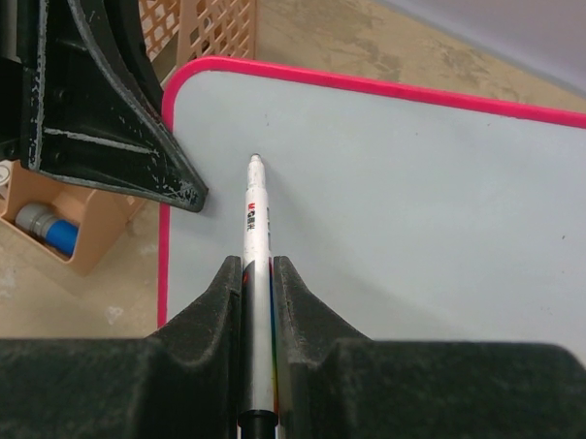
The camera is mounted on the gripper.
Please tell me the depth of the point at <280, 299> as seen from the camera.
10.1 centimetres
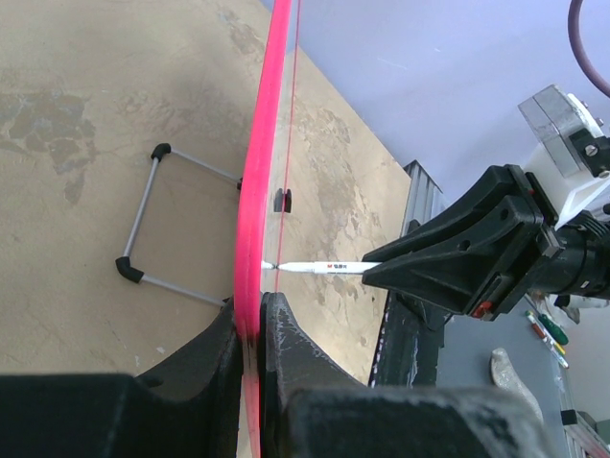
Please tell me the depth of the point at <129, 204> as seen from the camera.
36.5 centimetres
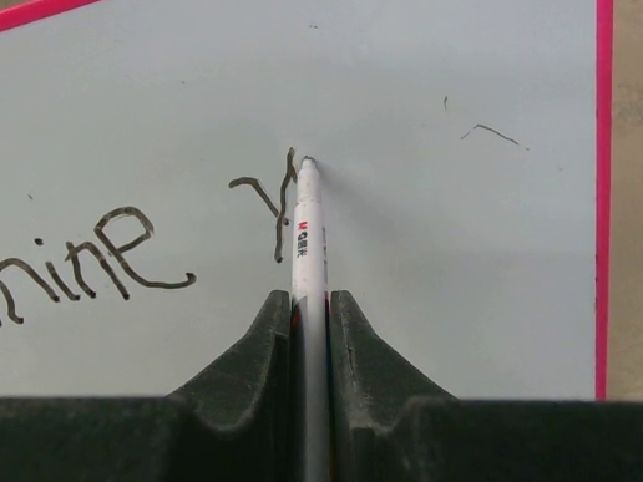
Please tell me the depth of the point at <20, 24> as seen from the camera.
16.6 centimetres
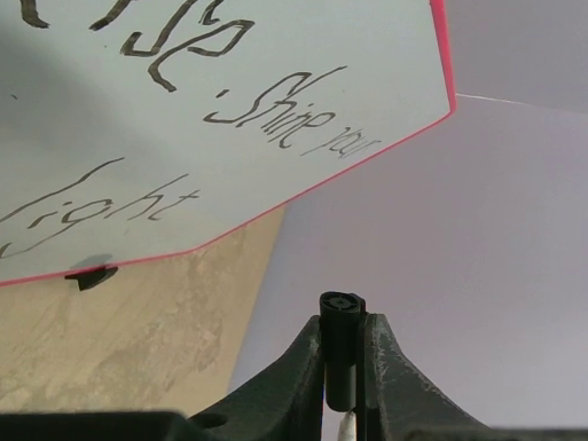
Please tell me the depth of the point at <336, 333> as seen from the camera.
12.5 centimetres
